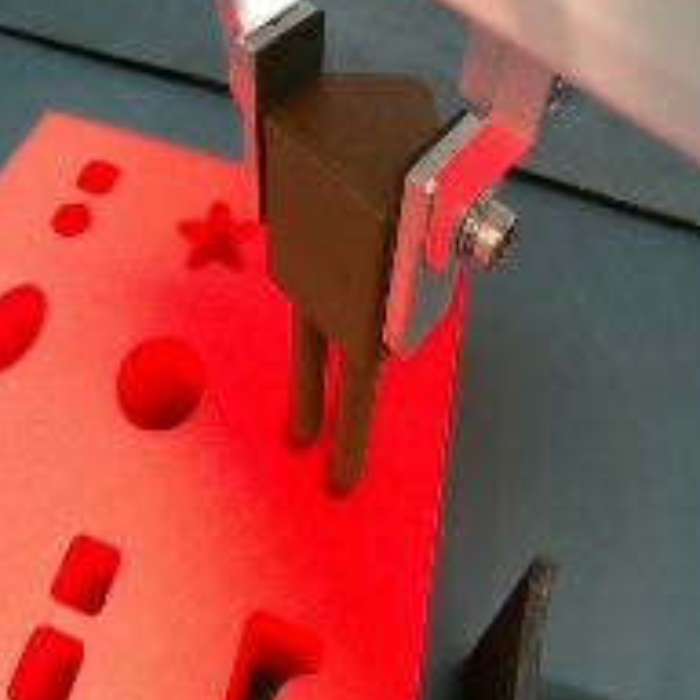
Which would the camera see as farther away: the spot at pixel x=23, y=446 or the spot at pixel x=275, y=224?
The spot at pixel x=23, y=446 sits farther back.
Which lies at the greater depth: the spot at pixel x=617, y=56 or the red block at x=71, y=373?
The red block at x=71, y=373, it's more distant.
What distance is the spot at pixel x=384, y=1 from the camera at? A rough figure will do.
I'd say 38 cm.
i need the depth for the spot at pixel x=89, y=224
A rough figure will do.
Looks like 27 cm.
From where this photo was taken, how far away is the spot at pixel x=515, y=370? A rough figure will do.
It's 31 cm away.
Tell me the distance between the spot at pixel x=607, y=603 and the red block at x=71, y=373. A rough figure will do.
Estimated: 24 cm.
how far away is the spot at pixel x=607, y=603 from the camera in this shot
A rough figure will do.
Roughly 25 cm from the viewpoint.
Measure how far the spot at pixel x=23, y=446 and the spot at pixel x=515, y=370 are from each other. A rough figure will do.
I get 24 cm.
